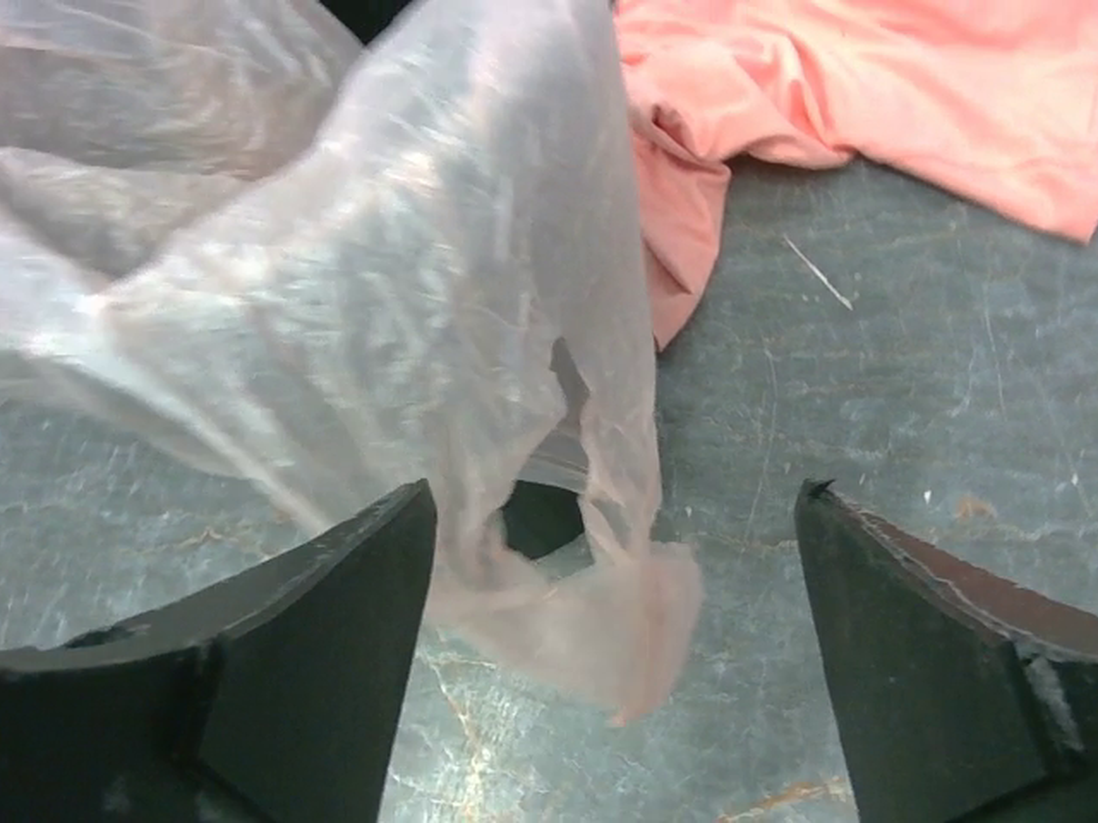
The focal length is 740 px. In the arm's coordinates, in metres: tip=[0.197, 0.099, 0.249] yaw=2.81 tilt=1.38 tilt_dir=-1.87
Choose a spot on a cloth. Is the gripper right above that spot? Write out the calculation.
Cloth: pixel (961, 90)
Where the gripper would land: (703, 677)
Offset right in the picture: about 0.185 m
Offset up in the picture: about 0.348 m
Picture right, in the arm's axes = (cos(yaw), sin(yaw)) = (cos(2.81), sin(2.81)) = (-0.946, 0.326)
Picture up, in the arm's axes = (-sin(yaw), cos(yaw)) = (-0.326, -0.946)
Move = offset right * picture right + offset up * picture up = 0.185 * (-0.946, 0.326) + 0.348 * (-0.326, -0.946) = (-0.288, -0.269) m
Goal = tip + move = (0.197, 0.099) + (-0.288, -0.269) = (-0.091, -0.170) m
Distance to move = sqrt((-0.288)^2 + (-0.269)^2) = 0.394 m
Lined up (within 0.02 m)? 0.394 >= 0.02, so no
